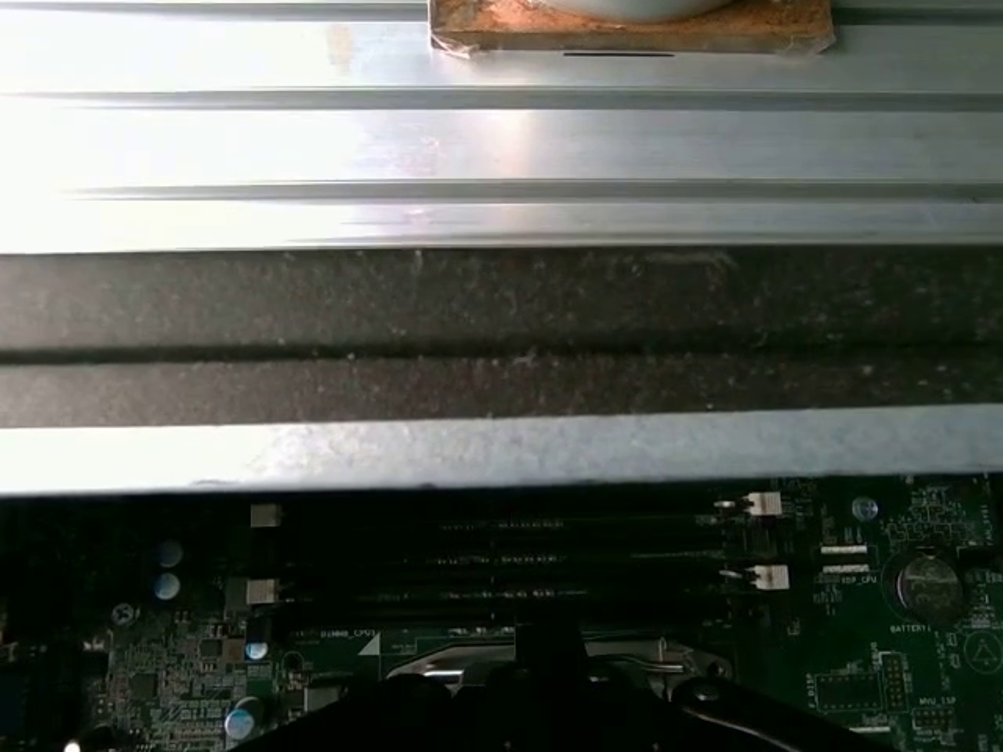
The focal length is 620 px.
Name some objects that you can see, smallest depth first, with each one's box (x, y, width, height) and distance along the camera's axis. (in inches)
- white round object: [224, 708, 33, 33]; 6.7 in
- white round object: [244, 642, 24, 19]; 6.9 in
- white round object: [154, 573, 26, 27]; 7.0 in
- white round object: [155, 539, 28, 30]; 7.1 in
- green computer motherboard: [89, 476, 914, 276]; 7.5 in
- wooden block: [429, 0, 406, 55]; 9.3 in

